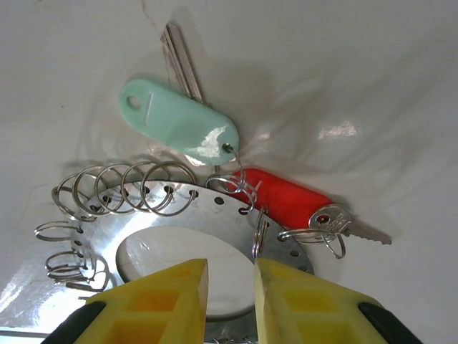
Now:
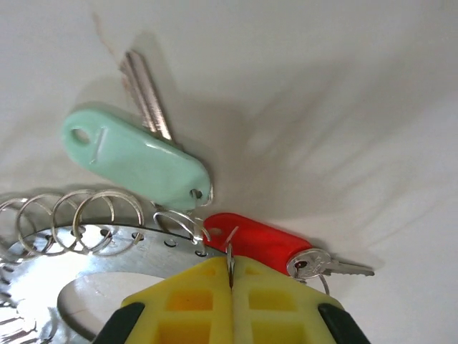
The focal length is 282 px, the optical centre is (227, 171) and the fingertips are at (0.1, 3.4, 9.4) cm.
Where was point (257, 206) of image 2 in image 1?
[280, 161]
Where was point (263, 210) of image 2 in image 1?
[286, 166]
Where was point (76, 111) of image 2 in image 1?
[129, 81]
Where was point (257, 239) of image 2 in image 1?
[282, 194]
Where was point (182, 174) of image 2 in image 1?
[214, 130]
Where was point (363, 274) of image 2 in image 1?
[380, 242]
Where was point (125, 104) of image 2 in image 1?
[166, 71]
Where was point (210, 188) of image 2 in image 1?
[239, 143]
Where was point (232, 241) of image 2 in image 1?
[259, 195]
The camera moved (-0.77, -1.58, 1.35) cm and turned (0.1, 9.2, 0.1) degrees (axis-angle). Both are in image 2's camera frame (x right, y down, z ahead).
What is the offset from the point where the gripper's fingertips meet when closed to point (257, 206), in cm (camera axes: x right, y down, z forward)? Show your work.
Same point in image 1: (280, 161)
Lens distortion: small
Without the rotation = (280, 161) rotated by (-0.1, -9.2, -0.1) degrees = (234, 162)
Parallax in y = 162 − 206 = -44 px
Pixels from centre = 162 − 171 = -9 px
Depth = (focal length × move down − pixels from centre × move ahead) / parallax = (282 × (-1.58) − (-9) × 1.35) / (-44) = (-445.56 − (-12.15)) / (-44) = -433.41 / (-44) = 9.9 cm
Right of the camera = (x − centre x) × depth / focal length = (257 − 227) × 9.9 / 282 = 1.1 cm
Down from the camera = (y − centre y) × depth / focal length = (206 − 171) × 9.9 / 282 = 1.2 cm
From the fingertips = (right, down, depth) − fingertips = (1.1, 1.2, 9.9) − (0.1, 3.4, 9.4) = (1.0, -2.2, 0.5) cm
Would closing now pinch that exact spot? maybe
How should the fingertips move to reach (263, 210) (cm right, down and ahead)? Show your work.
Same point in image 1: (286, 166)
Lens distortion: small
Without the rotation = (286, 166) rotated by (-0.1, -9.2, -0.1) degrees = (240, 167)
Parallax in y = 167 − 210 = -43 px
Pixels from centre = 167 − 171 = -4 px
Depth = (focal length × move down − pixels from centre × move ahead) / parallax = (282 × (-1.58) − (-4) × 1.35) / (-43) = (-445.56 − (-5.4)) / (-43) = -440.16 / (-43) = 10.2 cm
Right of the camera = (x − centre x) × depth / focal length = (263 − 227) × 10.2 / 282 = 1.3 cm
Down from the camera = (y − centre y) × depth / focal length = (210 − 171) × 10.2 / 282 = 1.4 cm
From the fingertips = (right, down, depth) − fingertips = (1.3, 1.4, 10.2) − (0.1, 3.4, 9.4) = (1.2, -2.0, 0.8) cm
Would closing now pinch that exact spot? no
